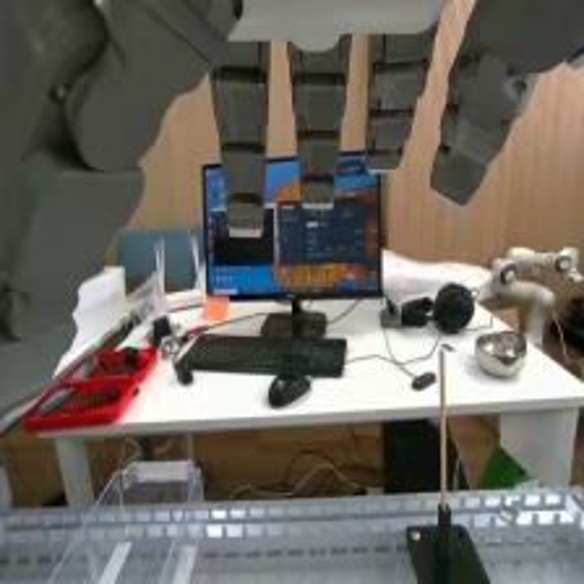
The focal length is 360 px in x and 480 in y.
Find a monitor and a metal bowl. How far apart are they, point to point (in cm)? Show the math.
Monitor: pixel (301, 254), depth ≈ 108.4 cm
Metal bowl: pixel (496, 353), depth ≈ 81.5 cm
Gap in the image plane ≈ 48.4 cm
Depth gap = 108.4 − 81.5 = 26.9 cm
Distance = √(gap in the image plane² + depth gap²) = √(48.4² + 26.9²) = 55.4 cm
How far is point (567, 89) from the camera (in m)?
2.504
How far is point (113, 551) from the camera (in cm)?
41.5
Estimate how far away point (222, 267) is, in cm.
113.1
